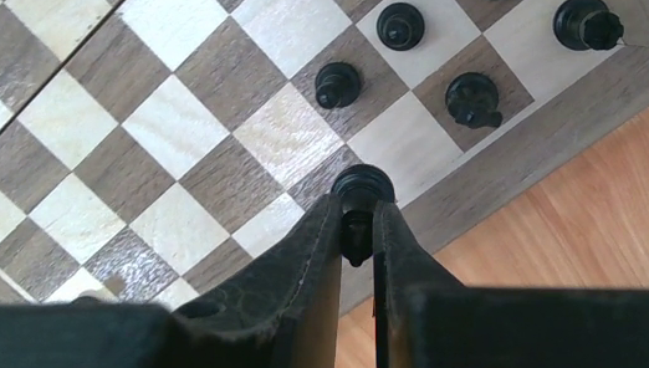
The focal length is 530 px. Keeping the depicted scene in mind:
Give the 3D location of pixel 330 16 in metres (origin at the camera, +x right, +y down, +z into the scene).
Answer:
(0.002, -0.056, 0.177)

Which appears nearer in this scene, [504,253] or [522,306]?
[522,306]

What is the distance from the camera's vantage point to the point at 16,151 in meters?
0.22

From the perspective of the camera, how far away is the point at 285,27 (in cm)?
18.2

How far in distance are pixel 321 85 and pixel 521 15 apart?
0.07m

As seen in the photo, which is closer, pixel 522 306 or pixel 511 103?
pixel 522 306

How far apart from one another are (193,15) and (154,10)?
0.046ft

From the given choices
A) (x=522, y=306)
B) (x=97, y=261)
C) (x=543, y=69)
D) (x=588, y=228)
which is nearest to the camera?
(x=522, y=306)

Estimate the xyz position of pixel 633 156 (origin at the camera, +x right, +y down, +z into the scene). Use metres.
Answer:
(0.122, -0.011, 0.199)

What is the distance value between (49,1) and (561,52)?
179 mm

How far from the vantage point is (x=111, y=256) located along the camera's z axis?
9.13 inches

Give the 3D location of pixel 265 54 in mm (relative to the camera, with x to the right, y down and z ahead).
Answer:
(-20, -46, 186)

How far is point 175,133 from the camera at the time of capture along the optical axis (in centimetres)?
20.5

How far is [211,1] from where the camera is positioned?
0.600ft

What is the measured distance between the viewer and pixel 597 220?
212 mm

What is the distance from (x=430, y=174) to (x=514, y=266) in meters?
0.07

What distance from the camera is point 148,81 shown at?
19.9 cm

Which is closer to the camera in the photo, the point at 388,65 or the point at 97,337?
the point at 97,337

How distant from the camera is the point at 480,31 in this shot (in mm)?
169

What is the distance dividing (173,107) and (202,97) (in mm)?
12

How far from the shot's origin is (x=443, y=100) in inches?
7.13

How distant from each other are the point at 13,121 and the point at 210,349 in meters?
0.20

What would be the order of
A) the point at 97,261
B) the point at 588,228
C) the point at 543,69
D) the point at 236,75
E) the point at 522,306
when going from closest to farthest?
the point at 522,306 → the point at 543,69 → the point at 236,75 → the point at 588,228 → the point at 97,261
